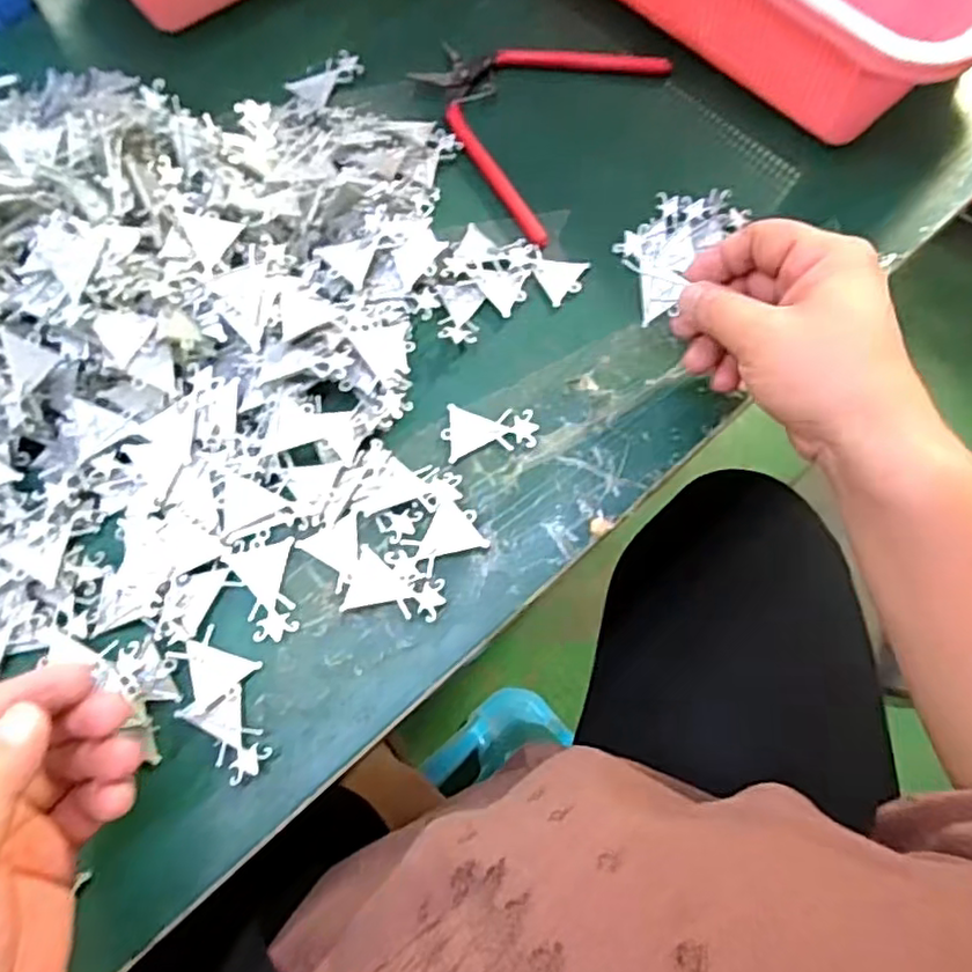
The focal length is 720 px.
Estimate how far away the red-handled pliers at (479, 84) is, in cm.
41.1
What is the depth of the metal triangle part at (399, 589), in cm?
32.0
